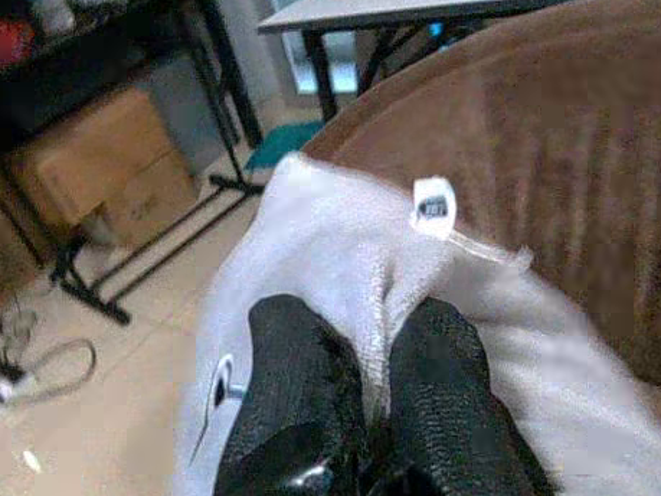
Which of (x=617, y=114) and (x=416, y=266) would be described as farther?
(x=617, y=114)

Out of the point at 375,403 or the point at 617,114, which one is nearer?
the point at 375,403

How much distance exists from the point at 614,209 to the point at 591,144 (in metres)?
0.068

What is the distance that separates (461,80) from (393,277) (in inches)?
23.96

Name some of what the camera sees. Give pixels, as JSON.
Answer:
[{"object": "small white tag", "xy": [434, 206]}]

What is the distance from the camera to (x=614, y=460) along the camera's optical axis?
0.314 ft

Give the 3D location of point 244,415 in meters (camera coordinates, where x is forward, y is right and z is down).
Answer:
(0.069, -0.010, 0.020)

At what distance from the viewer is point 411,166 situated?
650mm

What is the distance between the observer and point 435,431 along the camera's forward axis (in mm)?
64

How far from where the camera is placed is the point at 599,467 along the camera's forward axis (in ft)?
0.307

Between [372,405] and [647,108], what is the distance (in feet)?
1.930

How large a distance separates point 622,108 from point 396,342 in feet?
1.920

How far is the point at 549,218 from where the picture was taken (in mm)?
624

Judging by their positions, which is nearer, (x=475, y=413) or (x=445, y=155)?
(x=475, y=413)

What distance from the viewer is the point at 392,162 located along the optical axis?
65.1 cm

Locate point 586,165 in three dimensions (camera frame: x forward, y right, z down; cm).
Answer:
(59.4, 25.7, -8.3)

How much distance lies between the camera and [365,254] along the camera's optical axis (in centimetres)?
9.8

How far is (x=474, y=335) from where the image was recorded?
7.9cm
